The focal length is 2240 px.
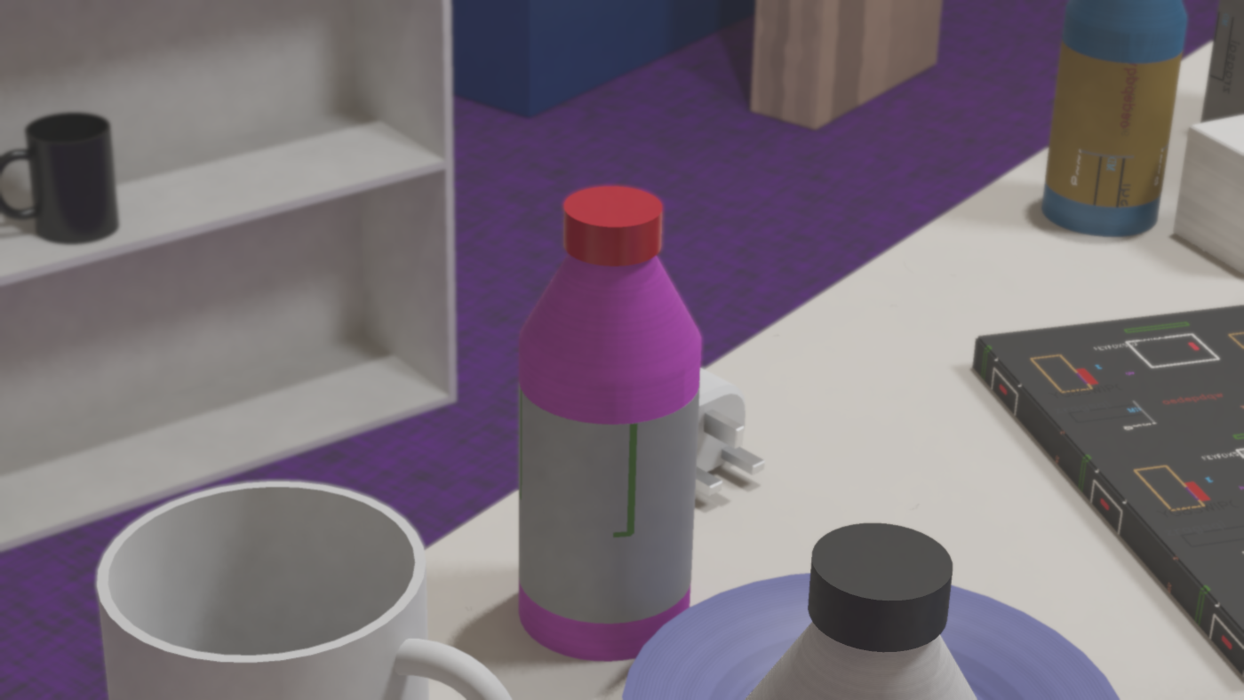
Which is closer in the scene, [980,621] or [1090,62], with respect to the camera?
[980,621]

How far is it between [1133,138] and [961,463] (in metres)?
0.231

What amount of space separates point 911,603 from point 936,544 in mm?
22

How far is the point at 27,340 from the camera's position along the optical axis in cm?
208.8

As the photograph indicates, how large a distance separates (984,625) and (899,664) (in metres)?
0.258

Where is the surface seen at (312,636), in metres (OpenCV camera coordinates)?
(-0.094, 0.087, 0.682)

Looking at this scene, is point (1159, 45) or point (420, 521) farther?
point (420, 521)

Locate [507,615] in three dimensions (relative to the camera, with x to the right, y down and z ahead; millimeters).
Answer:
(-38, 88, 744)

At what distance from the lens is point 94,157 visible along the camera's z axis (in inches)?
74.51

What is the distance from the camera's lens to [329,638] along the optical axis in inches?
26.83

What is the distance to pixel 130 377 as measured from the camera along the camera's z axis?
2173 mm

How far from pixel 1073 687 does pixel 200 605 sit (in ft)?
0.881

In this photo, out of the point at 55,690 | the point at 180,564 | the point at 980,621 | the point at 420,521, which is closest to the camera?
the point at 180,564

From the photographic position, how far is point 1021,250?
3.292 ft

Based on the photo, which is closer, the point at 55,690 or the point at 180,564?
the point at 180,564

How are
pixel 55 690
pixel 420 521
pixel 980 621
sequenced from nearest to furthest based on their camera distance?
pixel 980 621 → pixel 55 690 → pixel 420 521

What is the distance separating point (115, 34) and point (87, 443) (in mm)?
390

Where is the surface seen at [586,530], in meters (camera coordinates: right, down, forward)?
(-0.011, 0.056, 0.700)

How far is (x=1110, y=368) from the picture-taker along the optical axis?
2.877 feet

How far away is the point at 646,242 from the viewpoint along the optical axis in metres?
0.672

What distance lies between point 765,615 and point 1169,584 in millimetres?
145

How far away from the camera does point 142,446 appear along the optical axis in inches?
83.36

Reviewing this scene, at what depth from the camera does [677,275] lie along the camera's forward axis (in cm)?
248.4
